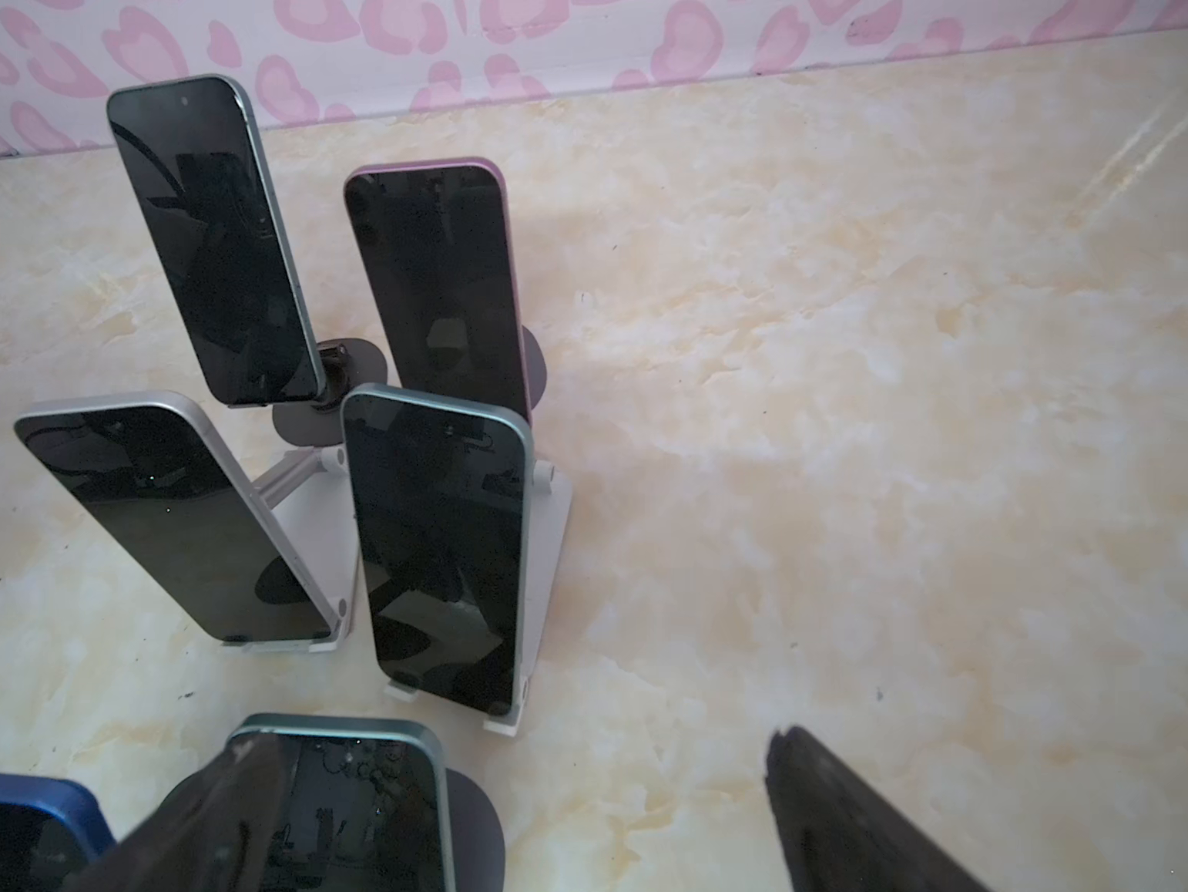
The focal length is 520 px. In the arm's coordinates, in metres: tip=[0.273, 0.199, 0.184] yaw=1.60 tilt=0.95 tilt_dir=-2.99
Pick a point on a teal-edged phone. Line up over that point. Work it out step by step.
Teal-edged phone: at (439, 552)
Where the gripper would land: (577, 751)
Gap right in the image ~ -0.044 m
Gap up in the image ~ 0.065 m
Image right, in the arm's axes = (cos(yaw), sin(yaw)) = (cos(1.60), sin(1.60)) = (-0.029, 1.000)
Image up, in the arm's axes = (-sin(yaw), cos(yaw)) = (-1.000, -0.029)
Move = gap right * image right + gap up * image up = -0.044 * (-0.029, 1.000) + 0.065 * (-1.000, -0.029) = (-0.064, -0.046) m
New position = tip + move = (0.273, 0.199) + (-0.064, -0.046) = (0.209, 0.153) m
Distance to move = sqrt((-0.064)**2 + (-0.046)**2) = 0.079 m
Lined up already (within 0.02 m)? 0.079 >= 0.02, so no
